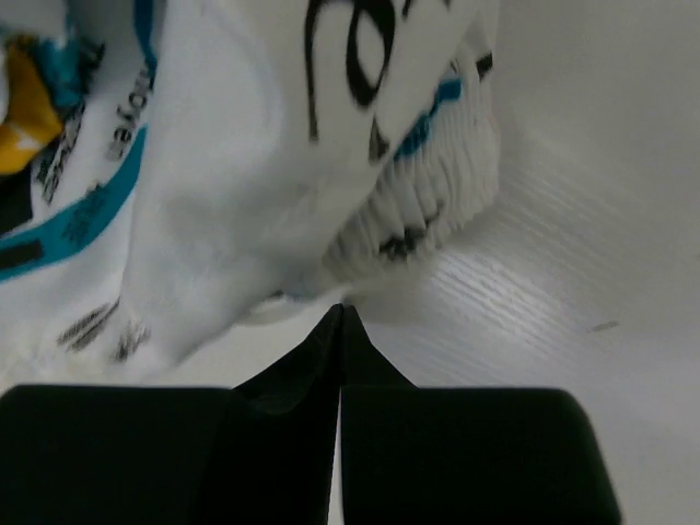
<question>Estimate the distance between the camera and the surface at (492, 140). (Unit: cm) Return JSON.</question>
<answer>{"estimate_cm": 11.5}</answer>
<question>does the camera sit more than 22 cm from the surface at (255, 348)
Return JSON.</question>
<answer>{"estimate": false}</answer>
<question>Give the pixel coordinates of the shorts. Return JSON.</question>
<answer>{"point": [273, 164]}</answer>
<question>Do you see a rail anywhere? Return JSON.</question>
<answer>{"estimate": false}</answer>
